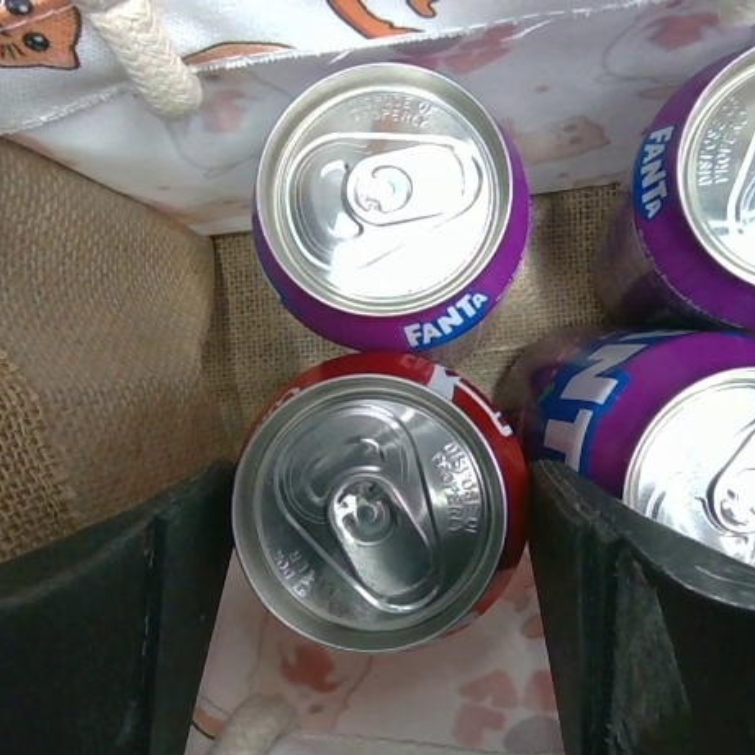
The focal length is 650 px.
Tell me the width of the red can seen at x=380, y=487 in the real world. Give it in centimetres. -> 6 cm
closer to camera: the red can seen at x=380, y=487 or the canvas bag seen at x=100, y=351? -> the red can
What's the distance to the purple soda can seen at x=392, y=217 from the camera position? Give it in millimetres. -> 131 mm
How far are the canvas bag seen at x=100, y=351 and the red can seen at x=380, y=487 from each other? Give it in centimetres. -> 9 cm
